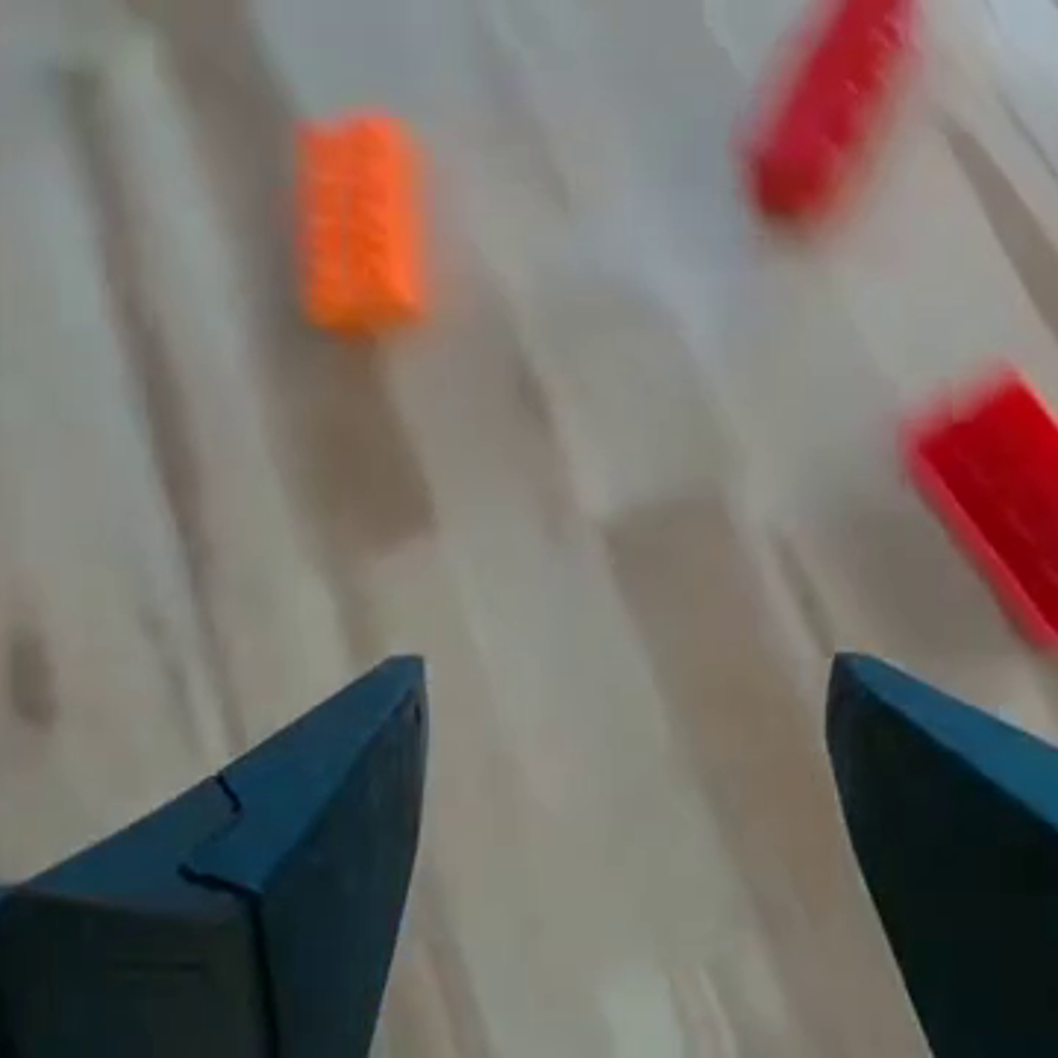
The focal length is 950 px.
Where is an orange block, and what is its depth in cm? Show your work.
Pixel: (362, 157)
Edge pixels: (357, 116), (367, 333)
Span in the image = sqrt((367 - 357)^2 + (333 - 116)^2) = 217 px
Physical span: about 6.8 cm
Depth = focal length * physical span / span in the image = 950 * 6.8 / 217 = 29.8 cm
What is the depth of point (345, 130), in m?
0.298
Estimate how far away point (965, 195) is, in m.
0.269
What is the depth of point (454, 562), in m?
0.287
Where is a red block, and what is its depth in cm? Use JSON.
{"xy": [1035, 515], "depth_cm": 22.8}
